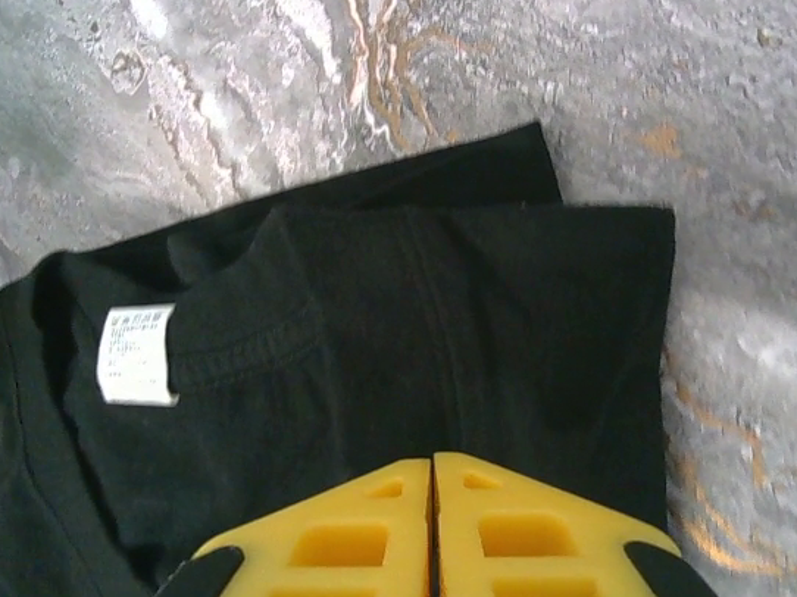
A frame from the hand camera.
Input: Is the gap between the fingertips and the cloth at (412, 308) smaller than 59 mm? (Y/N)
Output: Y
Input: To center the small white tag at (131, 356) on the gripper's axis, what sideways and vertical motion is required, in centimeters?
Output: Left 8.4 cm, down 2.0 cm
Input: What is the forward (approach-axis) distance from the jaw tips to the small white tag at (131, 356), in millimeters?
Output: Approx. 66 mm
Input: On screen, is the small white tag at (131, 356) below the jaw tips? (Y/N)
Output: N
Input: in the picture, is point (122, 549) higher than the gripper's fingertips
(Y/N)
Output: N
